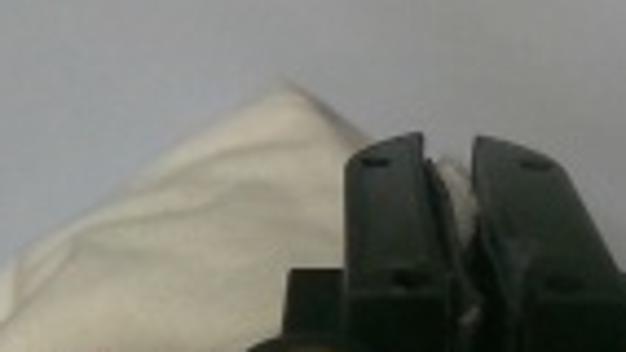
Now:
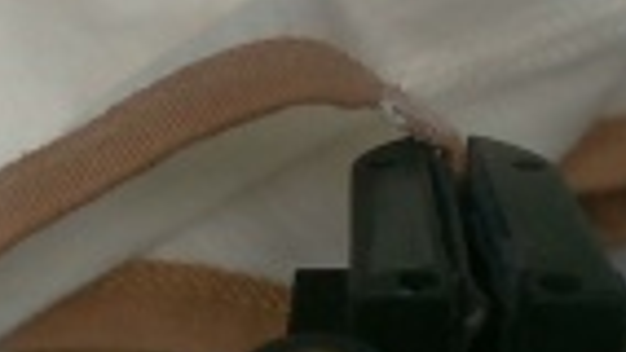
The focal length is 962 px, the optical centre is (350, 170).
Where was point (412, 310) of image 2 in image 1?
on the gripper
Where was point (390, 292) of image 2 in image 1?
on the gripper
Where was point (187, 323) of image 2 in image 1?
out of view
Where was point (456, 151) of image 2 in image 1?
moved
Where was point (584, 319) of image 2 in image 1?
on the gripper
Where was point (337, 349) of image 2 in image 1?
on the gripper
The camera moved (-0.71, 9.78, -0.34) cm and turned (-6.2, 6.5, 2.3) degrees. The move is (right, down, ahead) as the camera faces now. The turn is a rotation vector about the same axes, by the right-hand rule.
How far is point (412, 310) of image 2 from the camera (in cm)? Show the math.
Same point in image 1: it moves with the camera, so can't triangulate
Depth by eye ≈ 7.7 cm
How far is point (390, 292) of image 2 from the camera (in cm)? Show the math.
Same point in image 1: it moves with the camera, so can't triangulate
Depth by eye ≈ 7.7 cm
